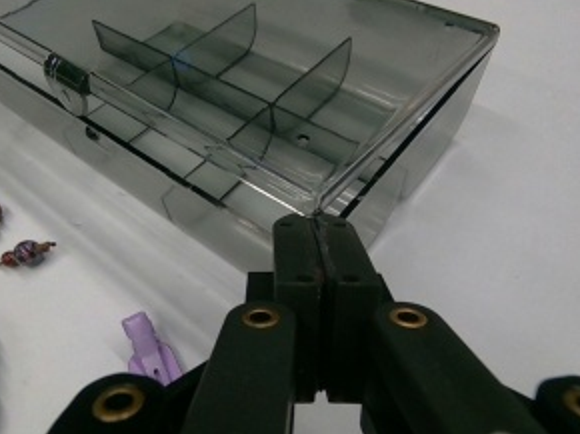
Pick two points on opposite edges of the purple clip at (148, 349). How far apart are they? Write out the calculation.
Actual size ≈ 1.1 cm
Endpoints: (131, 358), (163, 342)
Size in the image = √((163 - 131)² + (358 - 342)²) = 36 px
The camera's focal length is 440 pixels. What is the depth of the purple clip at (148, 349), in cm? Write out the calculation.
Depth = focal length × actual size / size in the image = 440 × 1.1 / 36 = 13.4 cm
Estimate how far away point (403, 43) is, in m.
0.186
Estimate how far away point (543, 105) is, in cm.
20.7
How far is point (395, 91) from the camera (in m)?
0.205
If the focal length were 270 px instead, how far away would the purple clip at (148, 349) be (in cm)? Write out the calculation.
Depth = focal length × actual size / size in the image = 270 × 1.1 / 36 = 8.2 cm
